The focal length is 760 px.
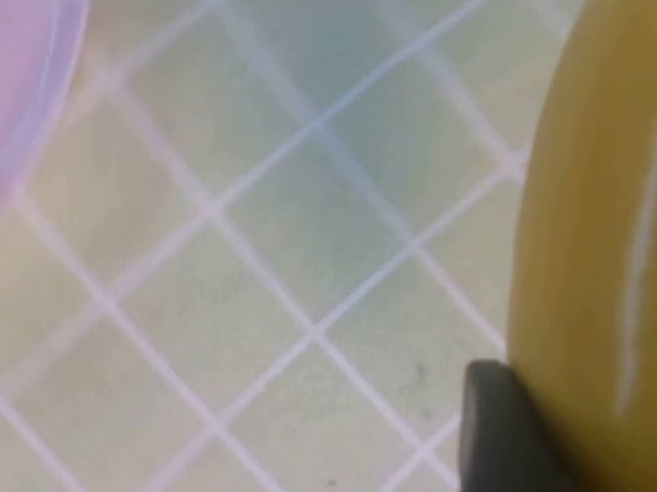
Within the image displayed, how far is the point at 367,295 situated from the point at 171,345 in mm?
62

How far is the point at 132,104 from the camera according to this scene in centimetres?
23.8

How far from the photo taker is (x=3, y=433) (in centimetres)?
22.5

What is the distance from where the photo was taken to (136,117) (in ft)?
0.785

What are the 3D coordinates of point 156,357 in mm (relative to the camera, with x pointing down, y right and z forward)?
(34, -52, 232)

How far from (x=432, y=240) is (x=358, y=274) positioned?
0.087 feet

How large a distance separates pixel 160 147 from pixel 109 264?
4.0cm

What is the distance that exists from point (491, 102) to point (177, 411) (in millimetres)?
141

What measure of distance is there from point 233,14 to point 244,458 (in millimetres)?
140

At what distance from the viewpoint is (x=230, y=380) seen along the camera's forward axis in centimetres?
23.2

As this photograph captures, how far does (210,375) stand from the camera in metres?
0.232

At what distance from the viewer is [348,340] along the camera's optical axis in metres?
0.238

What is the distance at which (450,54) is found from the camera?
0.838 feet

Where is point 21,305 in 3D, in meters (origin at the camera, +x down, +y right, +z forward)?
(0.018, -0.092, 0.232)

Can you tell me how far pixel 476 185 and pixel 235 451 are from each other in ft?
0.374

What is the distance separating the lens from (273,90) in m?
0.248

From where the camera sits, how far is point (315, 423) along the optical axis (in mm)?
231

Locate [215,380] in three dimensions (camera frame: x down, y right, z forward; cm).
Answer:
(4.1, -3.5, 23.2)
